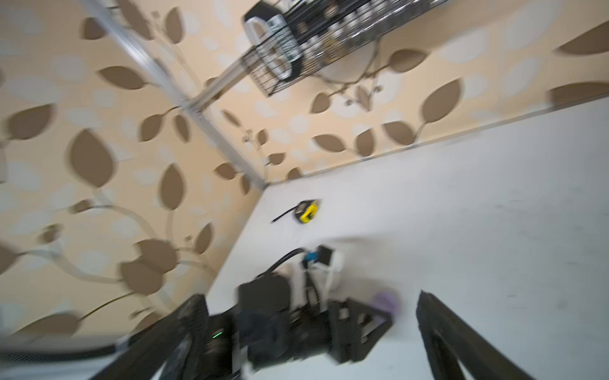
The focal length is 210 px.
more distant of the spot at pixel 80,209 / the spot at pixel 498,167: the spot at pixel 80,209
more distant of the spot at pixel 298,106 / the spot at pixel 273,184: the spot at pixel 273,184
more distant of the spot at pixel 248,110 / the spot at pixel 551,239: the spot at pixel 248,110
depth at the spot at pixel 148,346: 6.6 cm
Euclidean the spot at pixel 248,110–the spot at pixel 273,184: 33.1 cm
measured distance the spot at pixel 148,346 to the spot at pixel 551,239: 47.2 cm
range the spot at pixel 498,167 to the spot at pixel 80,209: 99.0 cm
